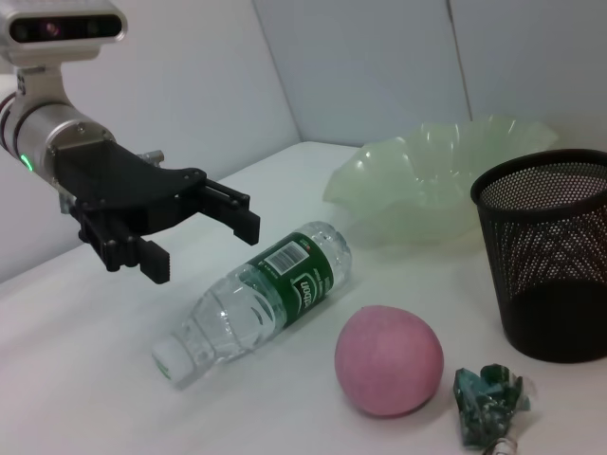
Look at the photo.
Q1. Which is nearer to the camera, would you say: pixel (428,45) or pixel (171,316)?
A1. pixel (171,316)

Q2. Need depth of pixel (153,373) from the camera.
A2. approx. 47.6 cm

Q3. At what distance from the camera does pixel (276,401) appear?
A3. approx. 39.5 cm

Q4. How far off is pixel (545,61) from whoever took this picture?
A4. approx. 53.1 cm

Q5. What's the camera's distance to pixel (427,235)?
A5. approx. 50.9 cm

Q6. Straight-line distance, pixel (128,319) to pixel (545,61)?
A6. approx. 46.8 cm

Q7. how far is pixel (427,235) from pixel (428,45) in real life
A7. approx. 25.2 cm

